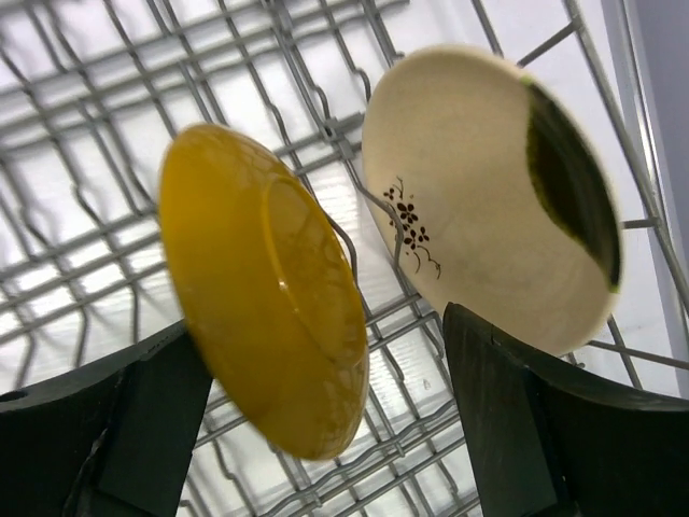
Q1. Distance of the spot at [533, 193] from the lens? No need to be exact.
A1. 17 cm.

Q2. Distance of the spot at [81, 127] from the lens? No need to be exact.
A2. 23 cm.

Q3. Distance of the spot at [204, 97] from the lens? No need to be exact.
A3. 24 cm.

Q4. Distance of the spot at [581, 312] from the lens? No need to be exact.
A4. 16 cm.

Q5. Distance of the spot at [281, 114] from the lens? No need to be exact.
A5. 25 cm.

Q6. Distance of the spot at [466, 191] from the lens? No need to be exact.
A6. 20 cm.

Q7. How far would I have to move to get from the spot at [581, 312] to the spot at [281, 114] in a straight line? No need to be exact.
A7. 19 cm.

Q8. How far into the scene is the spot at [630, 203], counting from the camera? No need to be exact.
A8. 31 cm.

